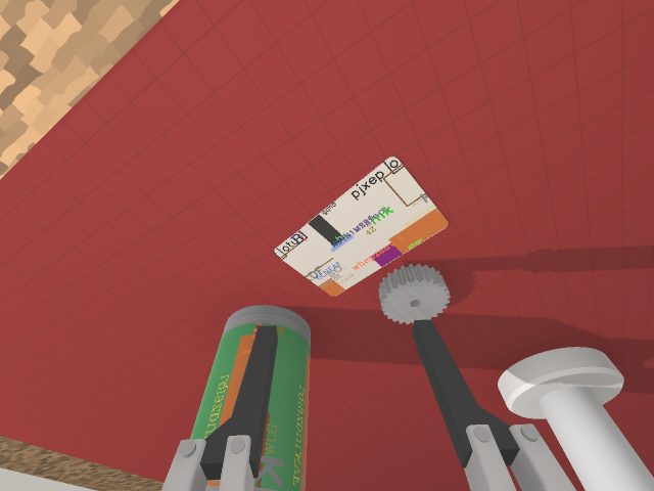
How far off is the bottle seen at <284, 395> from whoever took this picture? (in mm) Depth: 162 millimeters.
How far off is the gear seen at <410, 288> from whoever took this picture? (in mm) Depth: 175 millimeters.
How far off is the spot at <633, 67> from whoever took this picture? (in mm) Depth: 117 millimeters.
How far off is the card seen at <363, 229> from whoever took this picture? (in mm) Depth: 163 millimeters.
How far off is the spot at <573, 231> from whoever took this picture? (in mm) Depth: 166 millimeters.
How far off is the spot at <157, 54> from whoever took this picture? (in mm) Depth: 112 millimeters.
